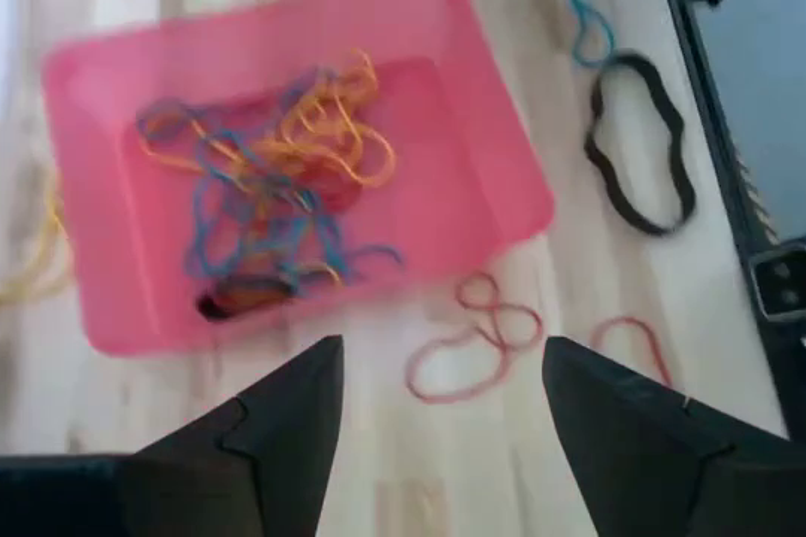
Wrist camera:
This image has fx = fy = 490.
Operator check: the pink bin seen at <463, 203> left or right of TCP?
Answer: right
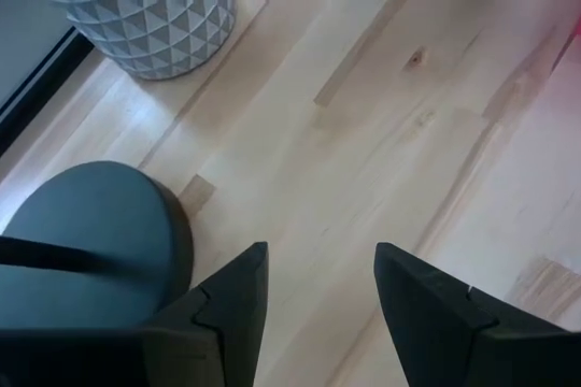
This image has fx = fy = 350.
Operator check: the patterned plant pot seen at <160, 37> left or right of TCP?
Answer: left
